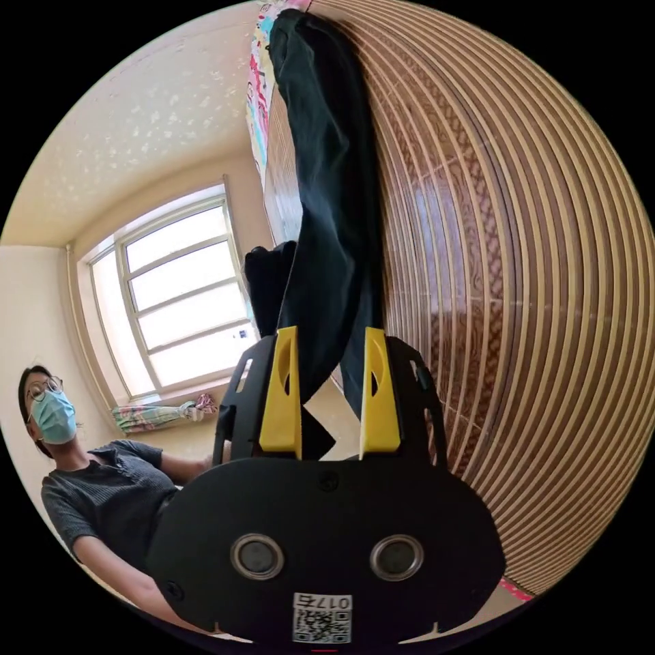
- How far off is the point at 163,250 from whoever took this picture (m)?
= 1.21
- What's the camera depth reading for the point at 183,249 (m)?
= 1.26
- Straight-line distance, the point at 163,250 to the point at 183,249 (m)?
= 0.23
